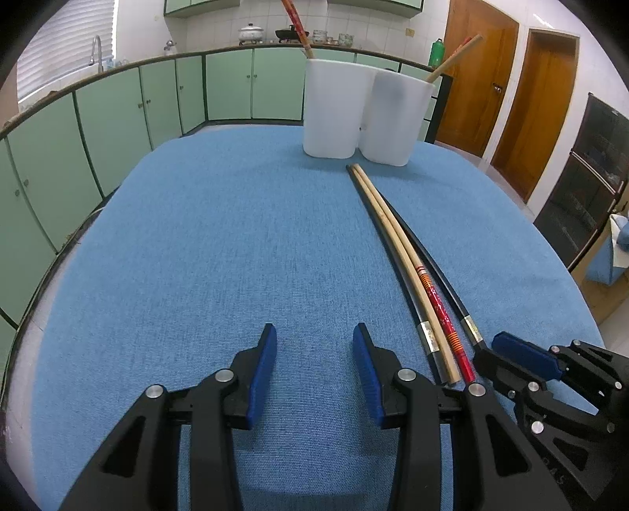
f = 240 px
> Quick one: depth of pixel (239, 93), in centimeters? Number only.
164.5
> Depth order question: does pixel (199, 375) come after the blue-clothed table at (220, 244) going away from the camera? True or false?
false
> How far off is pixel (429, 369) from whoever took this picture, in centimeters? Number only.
11.6
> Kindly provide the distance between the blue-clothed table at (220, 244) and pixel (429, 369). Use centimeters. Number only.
15.9
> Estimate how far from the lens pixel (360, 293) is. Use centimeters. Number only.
14.7
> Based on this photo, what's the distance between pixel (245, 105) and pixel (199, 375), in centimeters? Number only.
228.9
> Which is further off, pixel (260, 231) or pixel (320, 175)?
pixel (320, 175)
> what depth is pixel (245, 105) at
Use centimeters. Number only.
174.3
